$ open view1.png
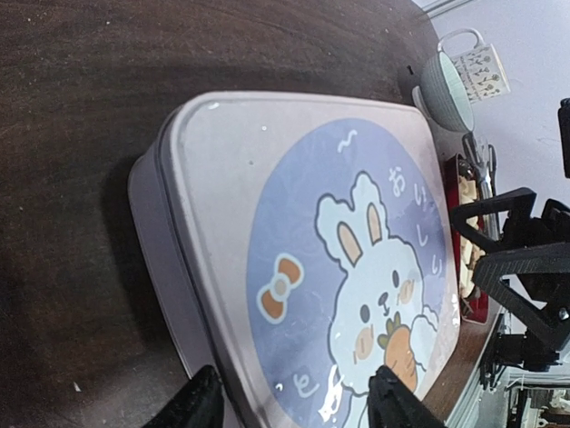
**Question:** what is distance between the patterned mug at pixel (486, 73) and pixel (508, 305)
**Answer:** About 0.406 m.

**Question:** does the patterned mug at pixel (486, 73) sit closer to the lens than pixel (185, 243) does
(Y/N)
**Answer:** N

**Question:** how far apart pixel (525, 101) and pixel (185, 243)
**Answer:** Close to 0.769 m.

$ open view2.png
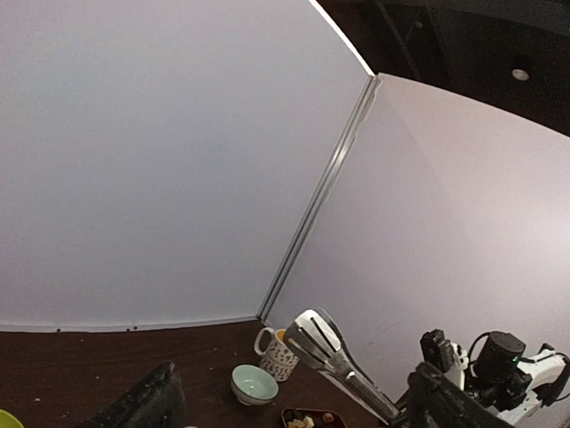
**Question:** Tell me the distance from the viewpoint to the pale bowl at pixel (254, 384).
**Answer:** 0.623 m.

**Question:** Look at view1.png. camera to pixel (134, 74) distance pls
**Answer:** 0.135 m.

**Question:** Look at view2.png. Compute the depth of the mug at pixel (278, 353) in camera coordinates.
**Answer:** The depth is 0.701 m.

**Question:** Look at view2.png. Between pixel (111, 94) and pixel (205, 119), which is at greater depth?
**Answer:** pixel (205, 119)

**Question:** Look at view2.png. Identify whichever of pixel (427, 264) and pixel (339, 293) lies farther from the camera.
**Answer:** Looks like pixel (339, 293).

